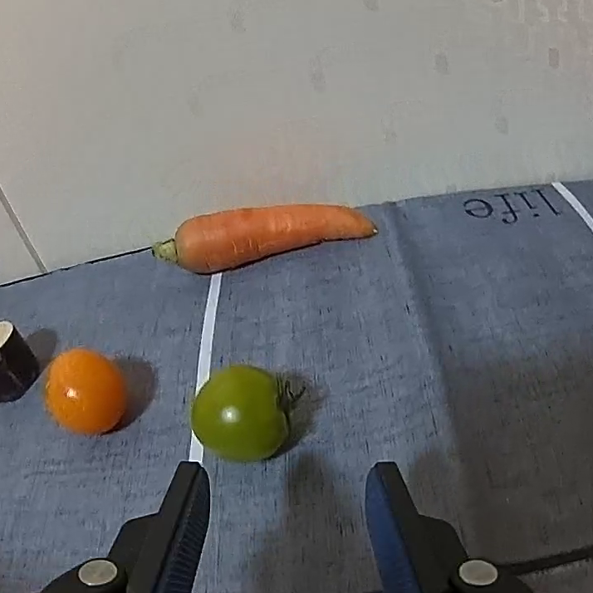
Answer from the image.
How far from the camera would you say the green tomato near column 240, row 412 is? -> Roughly 160 mm.
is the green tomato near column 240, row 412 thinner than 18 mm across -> nope
